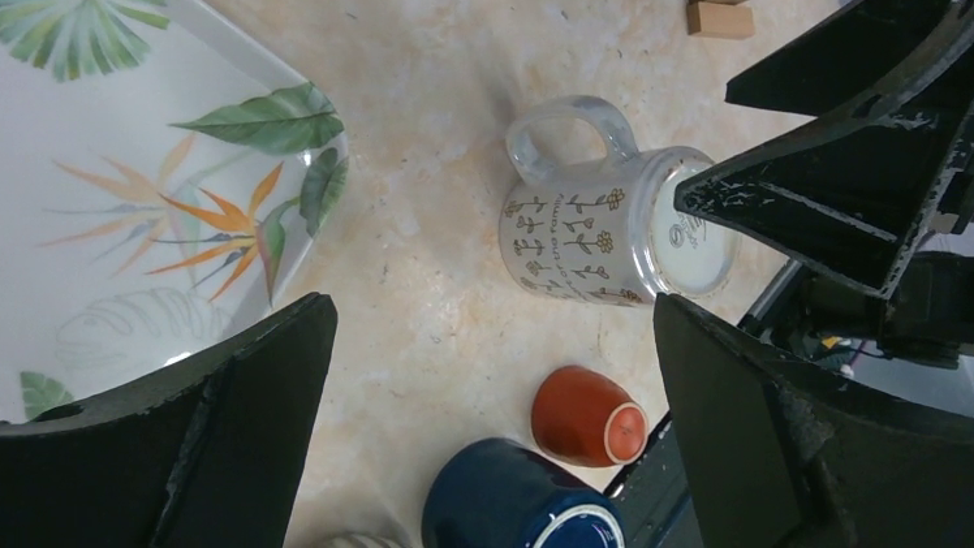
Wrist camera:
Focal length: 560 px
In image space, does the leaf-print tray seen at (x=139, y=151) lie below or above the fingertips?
above

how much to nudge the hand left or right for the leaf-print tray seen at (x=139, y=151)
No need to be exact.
left: 160 millimeters

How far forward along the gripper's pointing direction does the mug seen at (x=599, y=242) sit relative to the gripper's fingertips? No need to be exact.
about 101 millimeters

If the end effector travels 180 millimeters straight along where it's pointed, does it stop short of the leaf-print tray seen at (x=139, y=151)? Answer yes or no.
no

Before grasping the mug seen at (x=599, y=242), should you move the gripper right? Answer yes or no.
yes

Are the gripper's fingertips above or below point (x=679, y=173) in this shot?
below

